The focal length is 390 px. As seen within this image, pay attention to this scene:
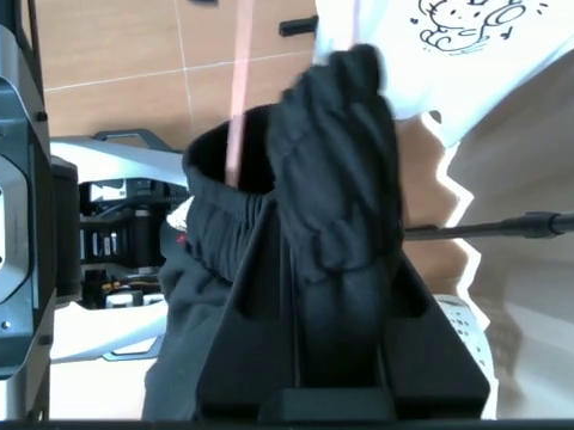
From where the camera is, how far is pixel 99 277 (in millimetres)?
1027

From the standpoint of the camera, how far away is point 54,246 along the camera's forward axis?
0.408m

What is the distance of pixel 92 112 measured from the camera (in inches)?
48.58

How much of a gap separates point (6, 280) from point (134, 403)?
96.0 centimetres

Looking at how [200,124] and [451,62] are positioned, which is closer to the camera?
[451,62]

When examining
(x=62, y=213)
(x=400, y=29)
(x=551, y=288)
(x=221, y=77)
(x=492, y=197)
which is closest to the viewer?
(x=62, y=213)

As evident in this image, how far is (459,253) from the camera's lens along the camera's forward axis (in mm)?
1238

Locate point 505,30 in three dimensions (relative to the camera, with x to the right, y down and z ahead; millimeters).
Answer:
(348, -295, 616)

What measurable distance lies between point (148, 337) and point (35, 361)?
64.3 cm

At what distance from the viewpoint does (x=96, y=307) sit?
96.7 centimetres

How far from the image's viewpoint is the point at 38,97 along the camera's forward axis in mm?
396

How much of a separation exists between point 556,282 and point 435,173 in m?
0.497

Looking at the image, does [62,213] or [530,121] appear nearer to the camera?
[62,213]

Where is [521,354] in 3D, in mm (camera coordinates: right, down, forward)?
(598, 355, 987)

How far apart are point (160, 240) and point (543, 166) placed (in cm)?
92.2

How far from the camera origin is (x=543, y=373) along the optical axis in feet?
2.985

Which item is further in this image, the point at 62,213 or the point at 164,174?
the point at 164,174

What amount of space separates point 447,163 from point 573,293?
52.5cm

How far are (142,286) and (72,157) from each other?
379 millimetres

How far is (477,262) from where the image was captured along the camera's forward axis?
1.176 m

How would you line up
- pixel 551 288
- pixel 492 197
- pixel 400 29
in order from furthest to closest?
pixel 492 197
pixel 551 288
pixel 400 29

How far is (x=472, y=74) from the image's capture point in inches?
28.97

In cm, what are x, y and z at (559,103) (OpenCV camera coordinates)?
(49.6, -20.4, 70.5)
